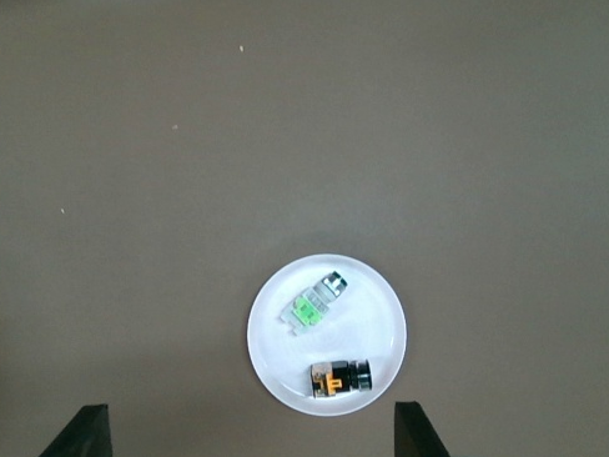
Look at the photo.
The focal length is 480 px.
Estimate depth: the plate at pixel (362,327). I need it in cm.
57.3 centimetres.
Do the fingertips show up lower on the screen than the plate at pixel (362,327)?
Yes.
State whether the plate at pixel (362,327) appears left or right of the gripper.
Right.
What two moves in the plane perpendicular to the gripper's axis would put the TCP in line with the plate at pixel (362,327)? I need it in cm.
10.8 centimetres right and 9.5 centimetres down.
